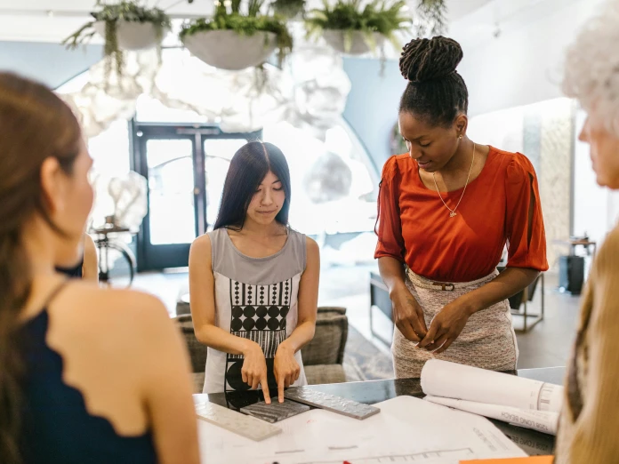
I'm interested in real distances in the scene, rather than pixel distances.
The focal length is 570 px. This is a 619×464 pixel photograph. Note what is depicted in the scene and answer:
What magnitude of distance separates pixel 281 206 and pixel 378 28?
148 centimetres

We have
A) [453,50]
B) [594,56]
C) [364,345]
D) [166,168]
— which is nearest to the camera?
[594,56]

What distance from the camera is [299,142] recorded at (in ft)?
32.2

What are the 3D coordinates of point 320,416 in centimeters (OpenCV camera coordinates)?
(3, 44, 136)

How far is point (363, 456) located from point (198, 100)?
169 inches

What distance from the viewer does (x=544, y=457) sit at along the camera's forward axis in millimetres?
1137

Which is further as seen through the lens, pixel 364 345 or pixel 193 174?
pixel 193 174

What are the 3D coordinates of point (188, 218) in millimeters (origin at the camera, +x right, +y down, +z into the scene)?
(-2057, -236, 9851)

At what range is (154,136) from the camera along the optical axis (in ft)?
31.0

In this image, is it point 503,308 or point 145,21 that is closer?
point 503,308

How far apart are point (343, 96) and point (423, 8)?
61.7 inches

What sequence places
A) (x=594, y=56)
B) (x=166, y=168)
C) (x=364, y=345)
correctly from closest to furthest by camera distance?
1. (x=594, y=56)
2. (x=364, y=345)
3. (x=166, y=168)

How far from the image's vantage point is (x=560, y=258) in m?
6.50

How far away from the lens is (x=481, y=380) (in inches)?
55.1

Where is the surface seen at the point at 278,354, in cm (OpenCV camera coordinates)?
(-9, 35, 165)

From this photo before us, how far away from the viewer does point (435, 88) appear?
5.75 feet

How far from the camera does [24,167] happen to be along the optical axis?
60 centimetres

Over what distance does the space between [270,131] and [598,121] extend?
9.17m

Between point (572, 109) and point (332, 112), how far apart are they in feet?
10.2

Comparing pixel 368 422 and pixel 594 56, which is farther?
pixel 368 422

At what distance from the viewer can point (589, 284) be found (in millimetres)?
743

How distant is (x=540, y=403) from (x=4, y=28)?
27.9ft

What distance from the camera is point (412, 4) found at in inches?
211
